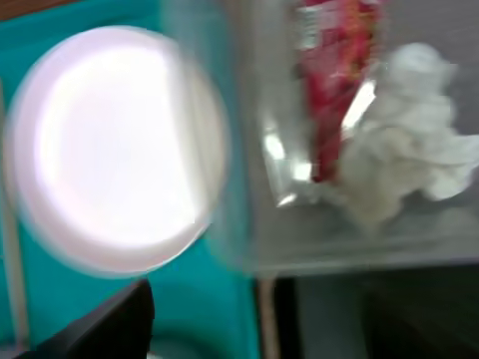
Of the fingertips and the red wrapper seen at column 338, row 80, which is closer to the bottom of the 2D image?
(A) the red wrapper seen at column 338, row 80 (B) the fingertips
B
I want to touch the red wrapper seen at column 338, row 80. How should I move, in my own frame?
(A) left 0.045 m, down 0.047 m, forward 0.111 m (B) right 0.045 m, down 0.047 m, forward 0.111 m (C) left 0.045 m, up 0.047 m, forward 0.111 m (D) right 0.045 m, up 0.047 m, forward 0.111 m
D
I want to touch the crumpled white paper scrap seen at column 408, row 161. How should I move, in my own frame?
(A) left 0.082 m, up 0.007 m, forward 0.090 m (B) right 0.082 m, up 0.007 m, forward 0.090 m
B
